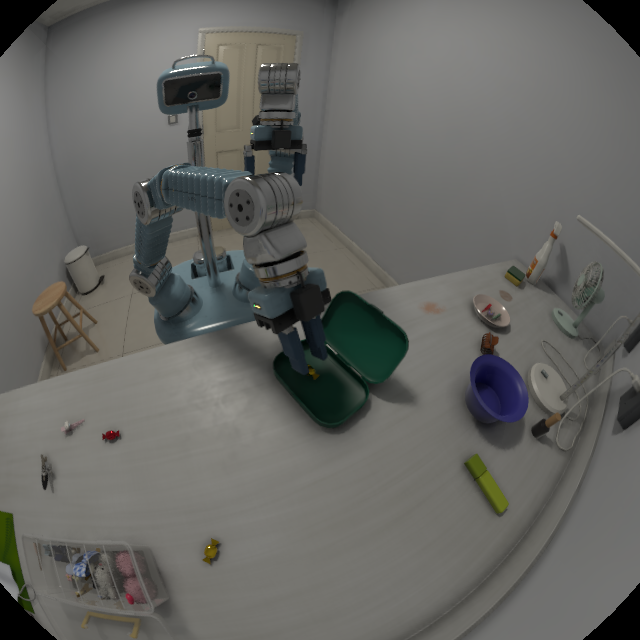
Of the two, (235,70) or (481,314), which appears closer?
(481,314)

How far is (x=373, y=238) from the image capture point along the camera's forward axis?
1842mm

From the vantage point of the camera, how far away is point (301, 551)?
0.681 feet

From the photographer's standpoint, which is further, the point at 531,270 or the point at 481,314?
the point at 531,270

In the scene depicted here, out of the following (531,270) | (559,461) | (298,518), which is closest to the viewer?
(298,518)

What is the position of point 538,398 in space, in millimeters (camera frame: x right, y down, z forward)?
(457, 164, 362)

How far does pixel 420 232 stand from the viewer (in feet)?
4.565

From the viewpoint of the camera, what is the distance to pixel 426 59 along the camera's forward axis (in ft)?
2.504

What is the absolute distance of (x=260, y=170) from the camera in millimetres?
2044

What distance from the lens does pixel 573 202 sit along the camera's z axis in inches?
20.73

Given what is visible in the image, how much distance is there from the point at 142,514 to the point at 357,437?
0.330 m

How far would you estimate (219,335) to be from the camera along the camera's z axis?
431 mm

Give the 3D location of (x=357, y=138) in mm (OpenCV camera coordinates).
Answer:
(296, -1433, 1593)

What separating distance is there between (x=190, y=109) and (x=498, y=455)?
103.5 cm

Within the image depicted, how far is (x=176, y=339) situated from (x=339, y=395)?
1.986 ft

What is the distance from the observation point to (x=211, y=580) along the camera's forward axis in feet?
0.523

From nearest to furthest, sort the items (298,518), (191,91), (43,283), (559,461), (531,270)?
(298,518), (559,461), (191,91), (531,270), (43,283)

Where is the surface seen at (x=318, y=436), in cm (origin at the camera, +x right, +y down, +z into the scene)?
(-0.2, 16.3, 32.3)

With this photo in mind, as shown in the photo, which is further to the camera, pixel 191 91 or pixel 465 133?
pixel 465 133

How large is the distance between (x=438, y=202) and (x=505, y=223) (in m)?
0.431

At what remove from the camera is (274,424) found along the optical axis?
329mm

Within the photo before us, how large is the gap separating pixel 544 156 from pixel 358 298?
1078mm

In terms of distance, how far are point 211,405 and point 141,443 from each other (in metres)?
0.131
